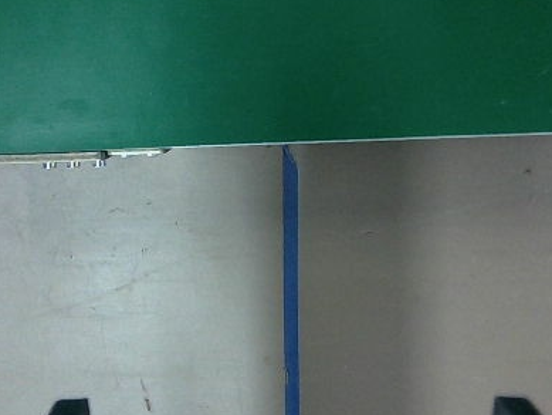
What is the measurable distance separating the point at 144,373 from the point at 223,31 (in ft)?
0.809

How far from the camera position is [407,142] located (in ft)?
1.455

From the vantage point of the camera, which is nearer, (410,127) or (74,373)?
(410,127)

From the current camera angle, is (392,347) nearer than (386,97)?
No

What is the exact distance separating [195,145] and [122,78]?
0.180 feet

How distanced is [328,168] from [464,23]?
13.0cm

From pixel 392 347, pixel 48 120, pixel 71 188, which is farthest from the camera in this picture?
pixel 392 347

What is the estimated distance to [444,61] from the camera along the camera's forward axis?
1.204ft

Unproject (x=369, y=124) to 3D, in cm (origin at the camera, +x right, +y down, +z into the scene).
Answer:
(5.3, -4.7, 37.1)

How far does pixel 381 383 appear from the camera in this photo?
0.474 m

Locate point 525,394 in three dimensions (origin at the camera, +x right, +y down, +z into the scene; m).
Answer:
(0.176, 0.131, 0.480)

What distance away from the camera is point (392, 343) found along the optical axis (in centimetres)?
46.9

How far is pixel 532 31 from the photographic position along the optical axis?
0.366 meters

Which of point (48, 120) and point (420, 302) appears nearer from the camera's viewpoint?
point (48, 120)

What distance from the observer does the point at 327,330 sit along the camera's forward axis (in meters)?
0.465

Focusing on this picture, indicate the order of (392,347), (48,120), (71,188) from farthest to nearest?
1. (392,347)
2. (71,188)
3. (48,120)

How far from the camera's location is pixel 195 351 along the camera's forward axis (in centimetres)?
46.4

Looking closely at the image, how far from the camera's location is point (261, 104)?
36.7 cm

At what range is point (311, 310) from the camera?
0.462 m

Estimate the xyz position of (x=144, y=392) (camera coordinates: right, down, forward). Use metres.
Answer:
(-0.093, 0.131, 0.468)

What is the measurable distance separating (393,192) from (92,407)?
25.9cm

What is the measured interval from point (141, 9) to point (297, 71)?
0.305ft

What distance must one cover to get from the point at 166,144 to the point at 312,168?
11.5 cm
